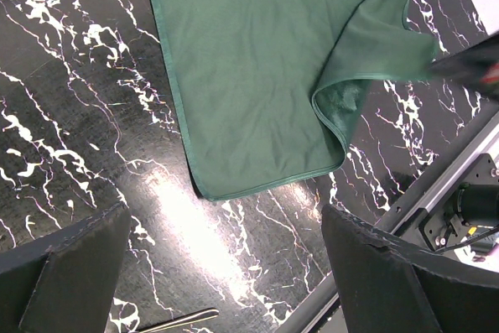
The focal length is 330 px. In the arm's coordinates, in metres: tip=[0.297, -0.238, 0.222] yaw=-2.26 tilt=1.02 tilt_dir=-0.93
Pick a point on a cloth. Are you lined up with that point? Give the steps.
Cloth: pixel (274, 48)
Going straight down, the gripper lands at: (154, 205)
Offset right in the image ~ 0.138 m
Offset up in the image ~ 0.197 m
Image right, in the arm's axes = (cos(yaw), sin(yaw)) = (cos(-2.26), sin(-2.26)) = (-0.636, -0.772)
Image up, in the arm's axes = (-sin(yaw), cos(yaw)) = (0.772, -0.636)
Move = offset right * image right + offset up * image up = 0.138 * (-0.636, -0.772) + 0.197 * (0.772, -0.636) = (0.064, -0.232) m
New position = tip + move = (0.297, -0.238) + (0.064, -0.232) = (0.361, -0.470) m
Distance to move = sqrt(0.064**2 + (-0.232)**2) = 0.241 m
Lined up (within 0.02 m)? 0.241 >= 0.02, so no
